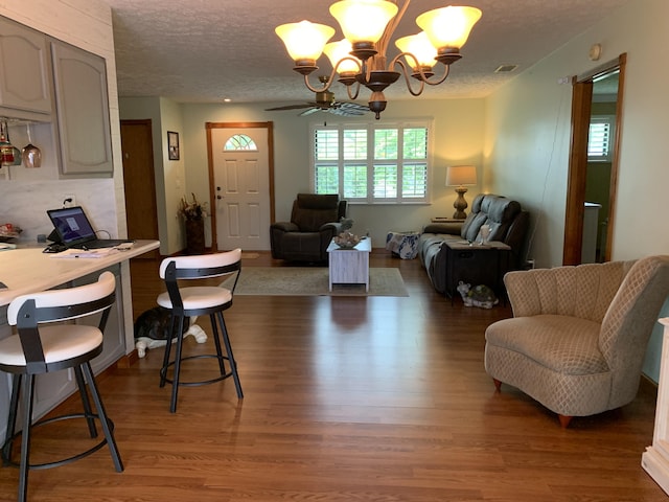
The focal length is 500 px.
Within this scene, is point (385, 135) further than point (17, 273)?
Yes

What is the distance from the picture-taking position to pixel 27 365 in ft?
5.98

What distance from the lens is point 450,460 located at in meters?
2.22

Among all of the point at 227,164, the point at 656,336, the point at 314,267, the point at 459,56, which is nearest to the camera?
the point at 459,56

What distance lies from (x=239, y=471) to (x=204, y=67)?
406 cm

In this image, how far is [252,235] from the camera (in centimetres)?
784

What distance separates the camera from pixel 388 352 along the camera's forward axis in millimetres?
3494

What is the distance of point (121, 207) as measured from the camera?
325cm

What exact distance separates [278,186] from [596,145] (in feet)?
15.0

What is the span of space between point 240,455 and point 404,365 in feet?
4.44

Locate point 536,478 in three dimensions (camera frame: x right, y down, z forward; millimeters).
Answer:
(853, 959, 2088)

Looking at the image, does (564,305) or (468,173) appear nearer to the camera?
(564,305)

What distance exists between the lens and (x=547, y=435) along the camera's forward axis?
2414 millimetres

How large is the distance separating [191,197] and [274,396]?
556 centimetres

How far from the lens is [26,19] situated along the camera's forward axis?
2.47m

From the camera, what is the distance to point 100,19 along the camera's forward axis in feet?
10.2

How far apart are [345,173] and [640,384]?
5391 millimetres

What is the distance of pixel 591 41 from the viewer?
3766 millimetres

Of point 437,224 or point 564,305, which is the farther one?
point 437,224

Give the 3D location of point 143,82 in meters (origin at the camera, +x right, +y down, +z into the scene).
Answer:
(-2.21, -1.96, 5.75)

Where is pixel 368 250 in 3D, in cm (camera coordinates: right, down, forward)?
(35, -1, 517)

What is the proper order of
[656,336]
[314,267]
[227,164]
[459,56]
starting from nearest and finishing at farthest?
1. [459,56]
2. [656,336]
3. [314,267]
4. [227,164]

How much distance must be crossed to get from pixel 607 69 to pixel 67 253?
3717 millimetres
